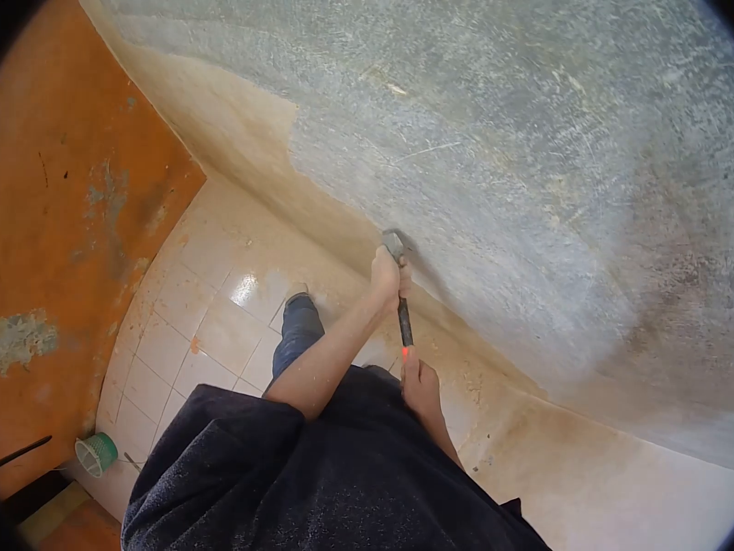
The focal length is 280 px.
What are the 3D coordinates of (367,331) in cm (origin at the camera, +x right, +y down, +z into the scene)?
(0.0, 8.5, 42.5)

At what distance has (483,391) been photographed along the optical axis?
4.775ft

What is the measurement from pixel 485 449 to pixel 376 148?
62.08 inches

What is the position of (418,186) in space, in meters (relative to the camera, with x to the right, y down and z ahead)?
(0.058, -0.101, 0.307)

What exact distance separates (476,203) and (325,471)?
28.2cm

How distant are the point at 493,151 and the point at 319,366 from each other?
32.4 cm

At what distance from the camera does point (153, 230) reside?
114.1cm

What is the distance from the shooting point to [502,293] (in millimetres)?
420

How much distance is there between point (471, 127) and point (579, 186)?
0.088 metres

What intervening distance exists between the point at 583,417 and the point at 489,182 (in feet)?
4.073

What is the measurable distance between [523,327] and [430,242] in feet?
0.846

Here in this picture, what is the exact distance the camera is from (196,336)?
4.144 feet

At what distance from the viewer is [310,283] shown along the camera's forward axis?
1.329 metres

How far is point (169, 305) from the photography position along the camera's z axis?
1.253m

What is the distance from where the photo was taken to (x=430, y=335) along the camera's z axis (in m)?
1.415

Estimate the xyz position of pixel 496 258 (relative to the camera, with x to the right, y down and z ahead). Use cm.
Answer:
(16.6, -2.3, 33.5)

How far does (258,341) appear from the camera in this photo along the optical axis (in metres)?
1.301

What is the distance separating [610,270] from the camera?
181 millimetres
